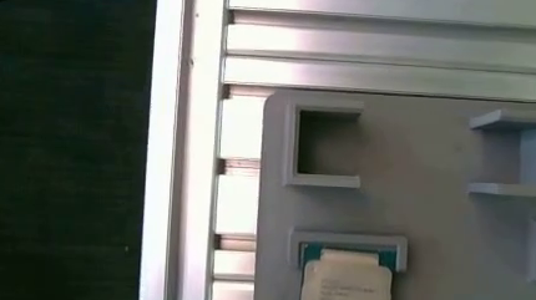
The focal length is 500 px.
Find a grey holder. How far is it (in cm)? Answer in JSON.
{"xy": [526, 142], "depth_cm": 25.1}
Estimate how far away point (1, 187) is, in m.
1.07
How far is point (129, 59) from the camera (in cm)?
108.1
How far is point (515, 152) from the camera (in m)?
0.26
